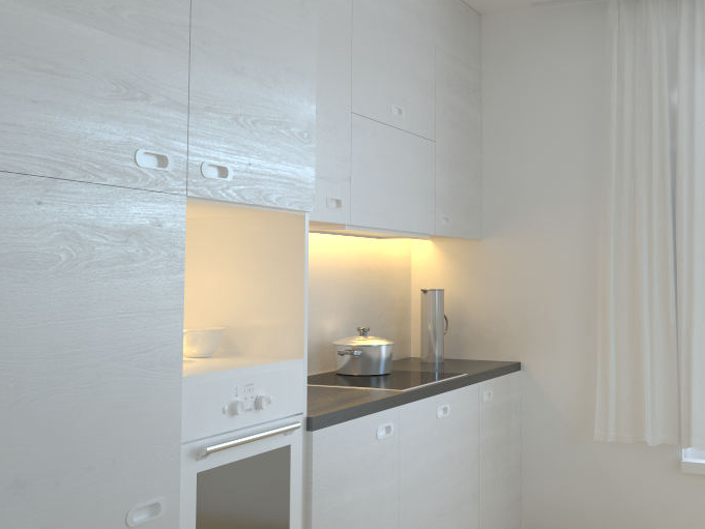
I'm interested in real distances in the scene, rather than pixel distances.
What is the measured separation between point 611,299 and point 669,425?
24.1 inches

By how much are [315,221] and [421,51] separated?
1186 millimetres

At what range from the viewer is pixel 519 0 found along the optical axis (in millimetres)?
4342

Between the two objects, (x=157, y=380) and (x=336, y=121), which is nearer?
(x=157, y=380)

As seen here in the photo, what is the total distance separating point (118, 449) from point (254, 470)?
56 cm

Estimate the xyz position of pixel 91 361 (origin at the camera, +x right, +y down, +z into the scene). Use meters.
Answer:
(-0.53, 0.20, 1.93)

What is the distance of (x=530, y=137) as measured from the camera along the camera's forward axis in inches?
176

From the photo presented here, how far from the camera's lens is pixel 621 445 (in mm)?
4249

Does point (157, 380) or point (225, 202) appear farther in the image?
point (225, 202)

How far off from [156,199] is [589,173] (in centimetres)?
275

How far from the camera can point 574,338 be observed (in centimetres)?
436

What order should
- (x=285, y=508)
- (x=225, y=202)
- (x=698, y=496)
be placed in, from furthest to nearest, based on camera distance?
(x=698, y=496), (x=285, y=508), (x=225, y=202)

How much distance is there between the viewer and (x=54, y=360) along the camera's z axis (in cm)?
184

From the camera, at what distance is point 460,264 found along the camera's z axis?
15.2 feet

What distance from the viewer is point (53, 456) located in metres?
1.84

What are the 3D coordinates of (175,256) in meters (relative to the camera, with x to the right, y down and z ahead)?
(-0.41, -0.02, 2.16)

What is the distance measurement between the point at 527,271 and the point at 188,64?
265cm

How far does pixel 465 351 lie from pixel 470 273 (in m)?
0.39

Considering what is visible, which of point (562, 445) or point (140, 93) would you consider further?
point (562, 445)

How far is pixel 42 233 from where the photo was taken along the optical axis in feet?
5.93

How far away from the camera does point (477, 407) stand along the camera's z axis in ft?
12.9

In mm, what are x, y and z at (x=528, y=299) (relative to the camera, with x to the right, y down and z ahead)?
(863, 172, 4469)

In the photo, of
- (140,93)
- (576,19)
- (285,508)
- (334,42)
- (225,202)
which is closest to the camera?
(140,93)
